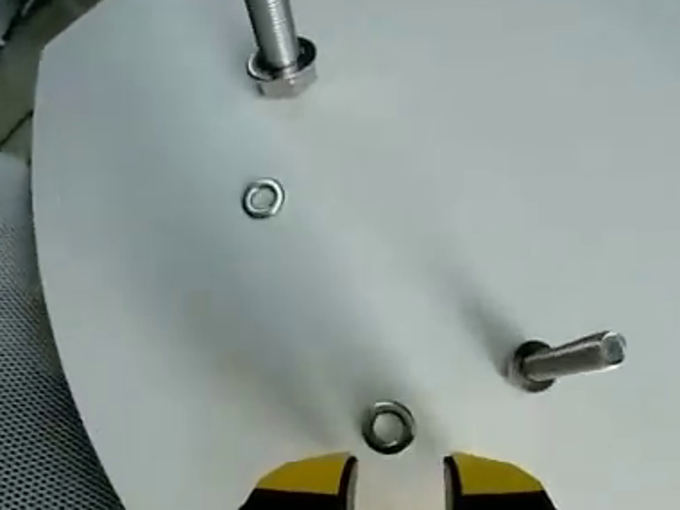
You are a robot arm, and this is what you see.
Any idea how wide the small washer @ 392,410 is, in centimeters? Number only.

1.8

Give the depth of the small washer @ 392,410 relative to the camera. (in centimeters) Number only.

13.0

